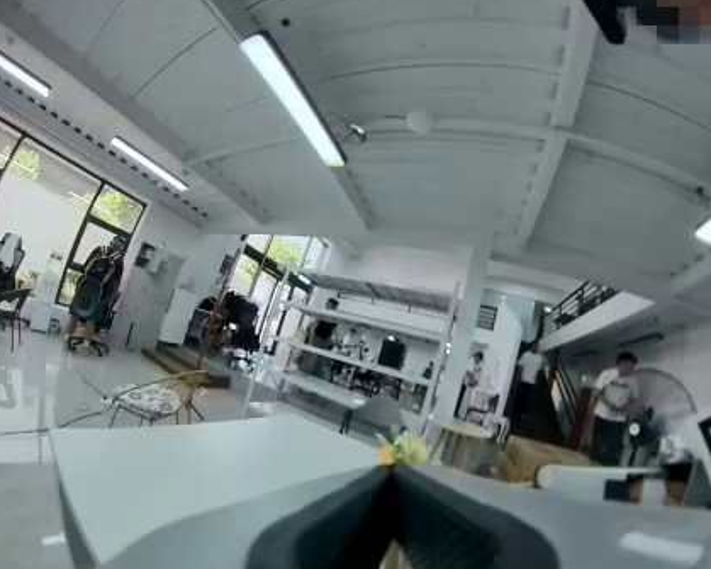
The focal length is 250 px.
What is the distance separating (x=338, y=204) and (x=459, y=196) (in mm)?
1603

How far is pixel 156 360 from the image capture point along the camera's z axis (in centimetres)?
339.0

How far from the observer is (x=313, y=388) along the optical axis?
8.358 feet

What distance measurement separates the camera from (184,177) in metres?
3.631

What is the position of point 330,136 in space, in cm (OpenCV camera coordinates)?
(-21.1, -117.6, 198.4)

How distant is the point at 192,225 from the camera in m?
4.487

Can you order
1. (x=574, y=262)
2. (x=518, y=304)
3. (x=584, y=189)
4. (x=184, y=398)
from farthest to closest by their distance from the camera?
(x=518, y=304), (x=574, y=262), (x=184, y=398), (x=584, y=189)

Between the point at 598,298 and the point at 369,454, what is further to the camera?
the point at 598,298

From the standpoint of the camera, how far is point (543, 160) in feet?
5.338

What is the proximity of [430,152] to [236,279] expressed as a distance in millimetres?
4393

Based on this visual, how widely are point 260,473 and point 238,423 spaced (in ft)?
0.902

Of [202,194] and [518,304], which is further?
[518,304]

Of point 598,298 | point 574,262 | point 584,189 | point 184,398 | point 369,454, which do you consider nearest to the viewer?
point 369,454

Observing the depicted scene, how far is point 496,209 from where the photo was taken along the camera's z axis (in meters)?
2.546

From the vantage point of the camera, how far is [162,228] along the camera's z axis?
157.73 inches

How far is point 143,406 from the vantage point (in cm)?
112.4

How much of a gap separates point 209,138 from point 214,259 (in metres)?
2.658

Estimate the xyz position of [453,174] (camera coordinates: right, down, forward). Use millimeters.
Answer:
(911, -1086, 2343)

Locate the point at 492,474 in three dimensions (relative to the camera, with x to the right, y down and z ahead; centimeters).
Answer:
(141.1, 190.6, 193.0)

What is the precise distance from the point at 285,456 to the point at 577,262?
339.6 cm

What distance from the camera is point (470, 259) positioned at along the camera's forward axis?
9.372 feet

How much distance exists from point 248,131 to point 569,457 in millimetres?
4371

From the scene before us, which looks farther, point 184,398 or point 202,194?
point 202,194
